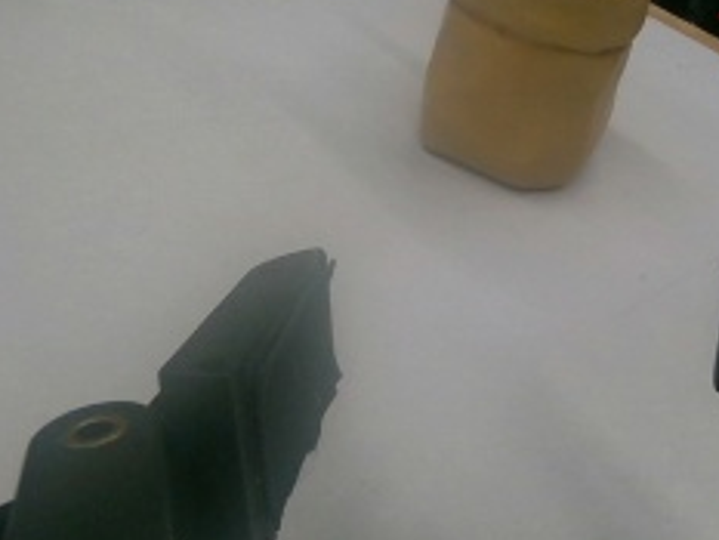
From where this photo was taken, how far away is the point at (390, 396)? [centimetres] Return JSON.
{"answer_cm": 16.9}
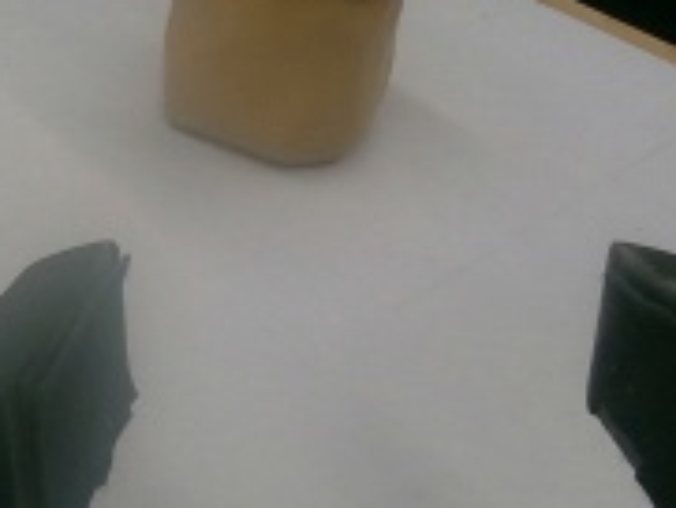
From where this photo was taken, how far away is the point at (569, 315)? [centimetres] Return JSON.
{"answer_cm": 23.1}
